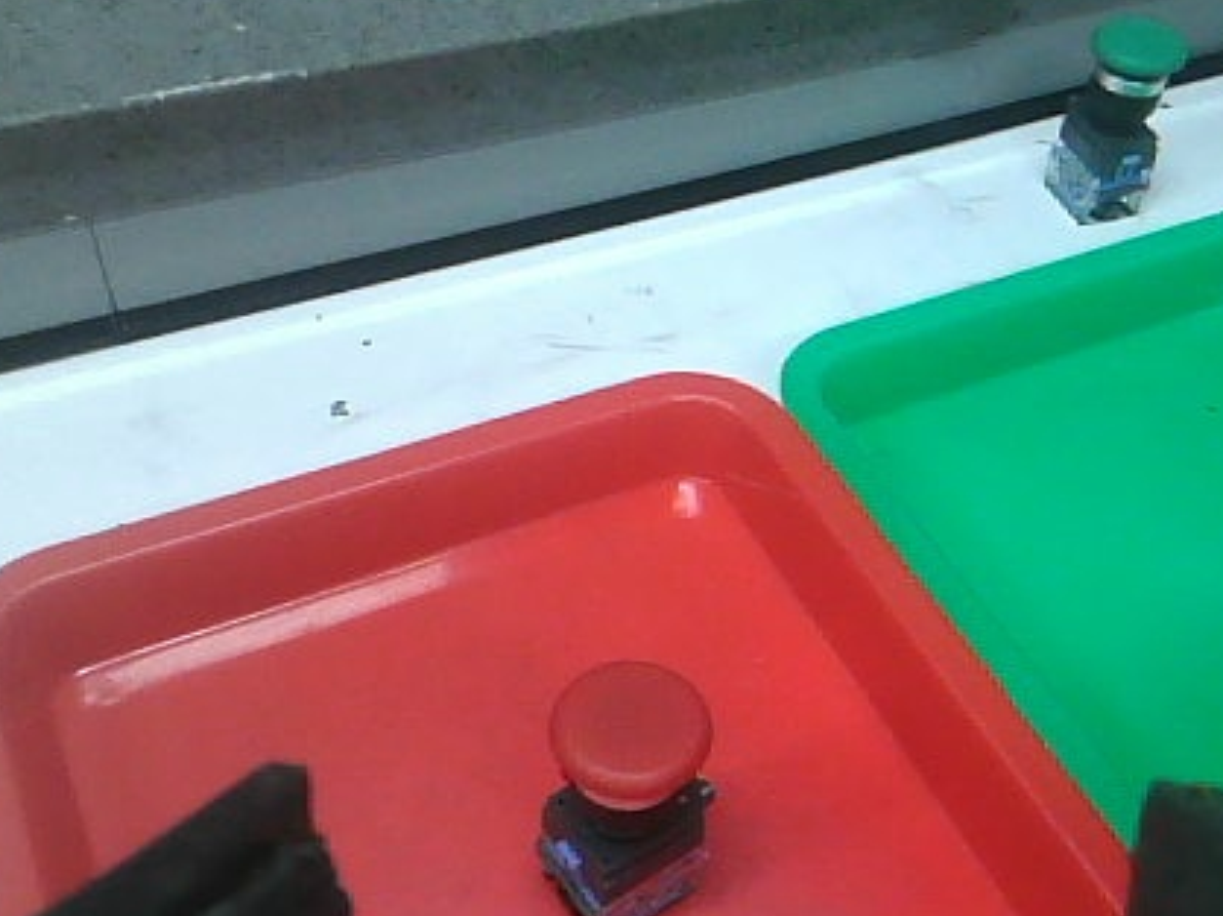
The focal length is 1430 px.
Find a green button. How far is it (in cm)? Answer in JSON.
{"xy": [1139, 48], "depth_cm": 57.7}
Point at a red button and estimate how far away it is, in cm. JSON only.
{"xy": [630, 730], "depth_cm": 33.2}
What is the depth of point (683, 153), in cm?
58.7
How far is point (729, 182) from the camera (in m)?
0.613
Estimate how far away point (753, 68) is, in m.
0.559
